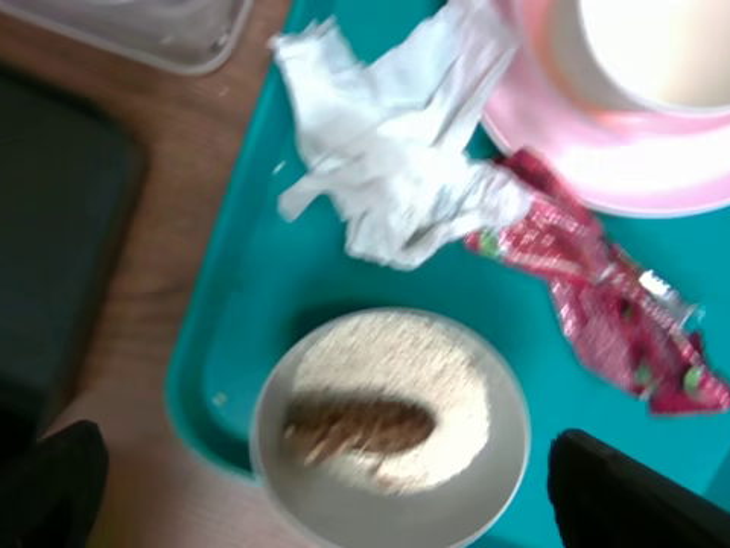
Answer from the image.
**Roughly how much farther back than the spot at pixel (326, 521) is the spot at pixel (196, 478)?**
Around 3.9 cm

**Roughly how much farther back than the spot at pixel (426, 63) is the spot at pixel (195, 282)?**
Around 5.0 cm

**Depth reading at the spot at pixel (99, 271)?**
Around 24.6 cm

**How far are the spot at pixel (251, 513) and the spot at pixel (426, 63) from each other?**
Around 24.9 cm

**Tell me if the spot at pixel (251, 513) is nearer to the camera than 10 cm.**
No

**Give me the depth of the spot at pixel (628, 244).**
Around 25.2 cm

